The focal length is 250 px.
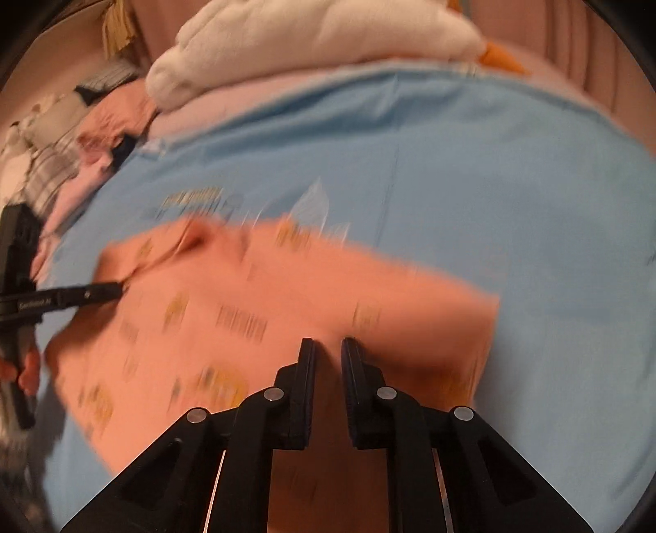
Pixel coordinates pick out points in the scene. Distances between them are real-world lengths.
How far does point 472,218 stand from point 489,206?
0.021m

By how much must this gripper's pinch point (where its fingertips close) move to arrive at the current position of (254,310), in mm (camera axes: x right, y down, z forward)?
(-41, -21, 3)

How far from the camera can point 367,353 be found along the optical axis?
11.0 cm

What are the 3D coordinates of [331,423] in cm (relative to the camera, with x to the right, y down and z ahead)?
(0.1, 5.8, 9.3)

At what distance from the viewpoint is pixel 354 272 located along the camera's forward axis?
0.129 m

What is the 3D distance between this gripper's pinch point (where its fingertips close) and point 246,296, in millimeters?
56

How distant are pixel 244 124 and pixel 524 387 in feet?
1.169

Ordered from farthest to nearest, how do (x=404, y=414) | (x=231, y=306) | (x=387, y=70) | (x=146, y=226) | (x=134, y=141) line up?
(x=134, y=141) → (x=146, y=226) → (x=387, y=70) → (x=231, y=306) → (x=404, y=414)

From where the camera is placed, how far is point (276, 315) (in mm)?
128

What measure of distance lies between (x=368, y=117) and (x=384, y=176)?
0.084m

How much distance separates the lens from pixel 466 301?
0.351 ft

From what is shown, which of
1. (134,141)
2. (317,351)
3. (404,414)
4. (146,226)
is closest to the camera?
(404,414)

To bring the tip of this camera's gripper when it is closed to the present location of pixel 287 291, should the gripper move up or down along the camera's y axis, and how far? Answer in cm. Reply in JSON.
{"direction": "up", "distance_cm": 3.1}

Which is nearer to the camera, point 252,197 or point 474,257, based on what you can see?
point 474,257

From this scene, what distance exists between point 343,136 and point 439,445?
258 millimetres

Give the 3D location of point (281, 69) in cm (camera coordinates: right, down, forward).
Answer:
(-6.7, -30.6, 26.3)

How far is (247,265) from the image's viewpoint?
0.494 feet

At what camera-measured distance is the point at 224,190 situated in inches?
8.94

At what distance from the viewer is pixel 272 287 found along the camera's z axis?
0.138 metres

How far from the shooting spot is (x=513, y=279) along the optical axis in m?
0.123

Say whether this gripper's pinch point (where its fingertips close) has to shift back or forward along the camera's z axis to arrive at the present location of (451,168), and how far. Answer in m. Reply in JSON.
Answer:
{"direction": "forward", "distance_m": 0.045}

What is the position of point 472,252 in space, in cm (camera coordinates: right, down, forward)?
(8.9, -1.8, 13.8)

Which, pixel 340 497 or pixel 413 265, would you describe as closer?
pixel 340 497

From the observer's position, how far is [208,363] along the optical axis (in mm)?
119

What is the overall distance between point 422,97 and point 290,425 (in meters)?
0.274

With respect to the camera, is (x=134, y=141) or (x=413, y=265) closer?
(x=413, y=265)
